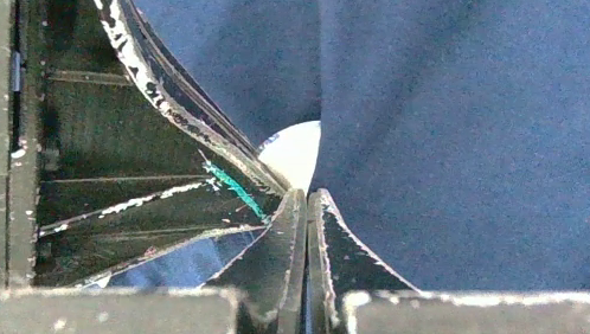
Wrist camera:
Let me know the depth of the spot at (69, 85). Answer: 106 mm
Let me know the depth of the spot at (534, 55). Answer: 163 mm
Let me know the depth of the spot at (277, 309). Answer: 68 mm
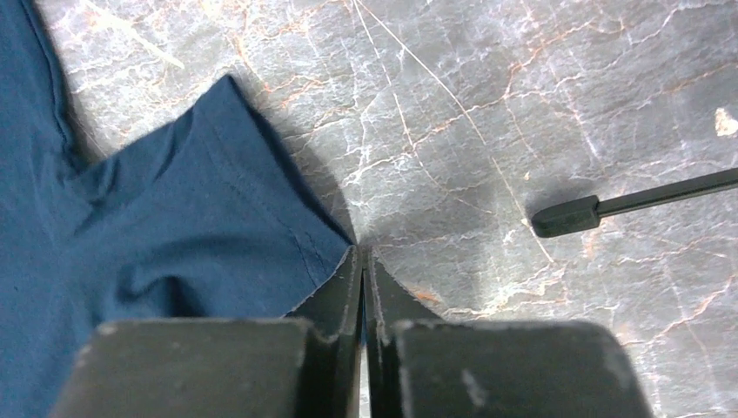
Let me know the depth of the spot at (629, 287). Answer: 139 mm
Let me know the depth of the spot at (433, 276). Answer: 151 mm
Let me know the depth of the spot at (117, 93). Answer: 160 mm
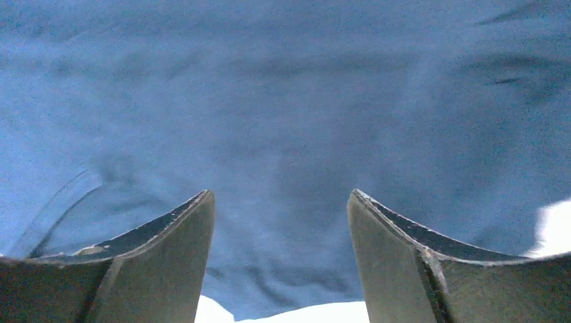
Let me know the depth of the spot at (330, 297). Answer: 218 mm
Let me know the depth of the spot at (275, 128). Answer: 207 mm
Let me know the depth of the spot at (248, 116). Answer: 208 mm
